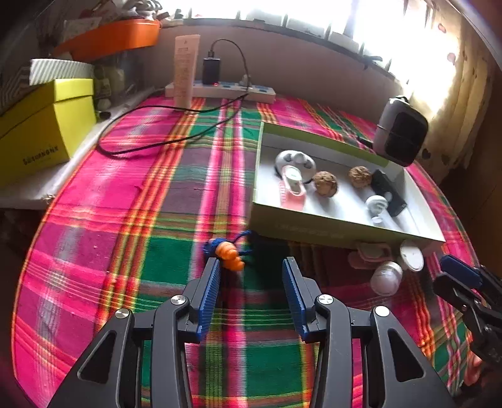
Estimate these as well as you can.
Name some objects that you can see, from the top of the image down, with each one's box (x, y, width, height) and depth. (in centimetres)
- black power adapter: [202, 56, 18, 29]; 33.9 cm
- white power strip: [165, 81, 111, 23]; 36.9 cm
- white open box: [249, 122, 196, 133]; 13.1 cm
- white round device: [275, 150, 42, 33]; 20.0 cm
- walnut: [348, 166, 24, 22]; 20.6 cm
- walnut: [312, 171, 26, 26]; 18.4 cm
- white round device: [366, 195, 22, 29]; 18.5 cm
- orange earplug: [215, 241, 23, 19]; 12.3 cm
- orange earplug: [222, 256, 22, 15]; 12.5 cm

